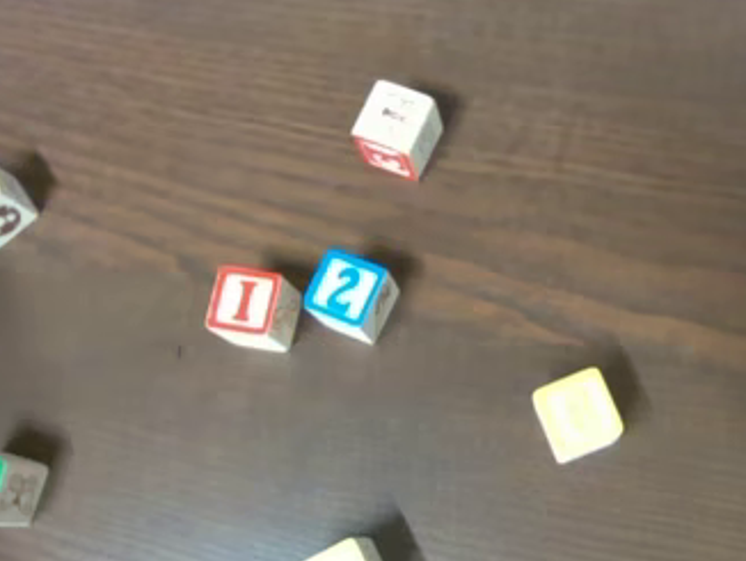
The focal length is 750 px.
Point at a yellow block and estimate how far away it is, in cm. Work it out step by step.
Location: (577, 413)
Edge pixels: (563, 378), (593, 449)
Span in the image = sqrt((593 - 563)**2 + (449 - 378)**2) = 77 px
Real span ~ 3.2 cm
Distance from the camera = focal length * real span / span in the image = 750 * 3.2 / 77 = 31.2 cm
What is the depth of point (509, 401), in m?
0.34
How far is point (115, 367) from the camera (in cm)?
36.7
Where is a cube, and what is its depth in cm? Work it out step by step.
Location: (399, 124)
Edge pixels: (384, 168), (412, 90)
Span in the image = sqrt((412 - 384)**2 + (168 - 90)**2) = 83 px
Real span ~ 3.7 cm
Distance from the camera = focal length * real span / span in the image = 750 * 3.7 / 83 = 33.4 cm
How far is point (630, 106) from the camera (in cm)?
36.0
